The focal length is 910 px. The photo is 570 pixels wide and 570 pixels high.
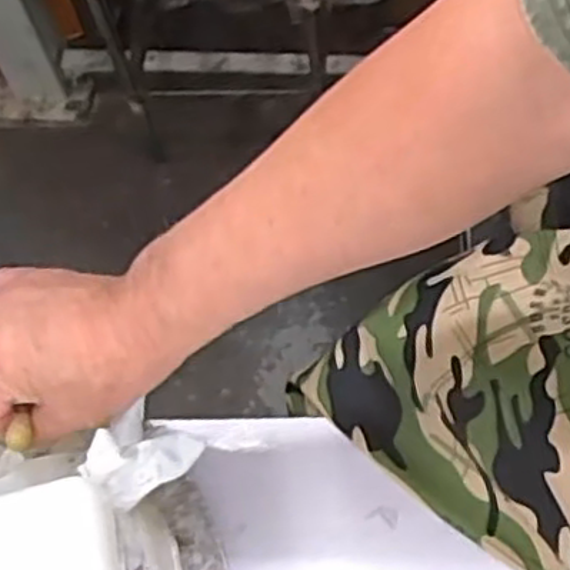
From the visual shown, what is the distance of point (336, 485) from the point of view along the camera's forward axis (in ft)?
2.044

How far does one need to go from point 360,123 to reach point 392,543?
0.325 meters

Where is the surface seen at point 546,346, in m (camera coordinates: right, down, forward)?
(0.158, 0.037, 0.533)

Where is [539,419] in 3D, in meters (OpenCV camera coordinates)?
(0.146, 0.077, 0.506)

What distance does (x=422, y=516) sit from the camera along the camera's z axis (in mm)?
604

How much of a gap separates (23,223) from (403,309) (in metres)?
1.079

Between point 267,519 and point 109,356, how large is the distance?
0.198 m

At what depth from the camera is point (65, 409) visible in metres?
0.497

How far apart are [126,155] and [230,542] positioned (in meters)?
1.232

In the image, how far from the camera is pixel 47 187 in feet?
5.369

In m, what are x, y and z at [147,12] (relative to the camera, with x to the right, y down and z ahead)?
(-0.231, -0.471, 1.635)

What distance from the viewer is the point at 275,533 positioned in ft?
1.998

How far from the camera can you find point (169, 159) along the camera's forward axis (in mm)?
1735

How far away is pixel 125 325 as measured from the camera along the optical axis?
47.5cm

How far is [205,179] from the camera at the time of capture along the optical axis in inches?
67.10

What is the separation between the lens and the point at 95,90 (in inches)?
70.27
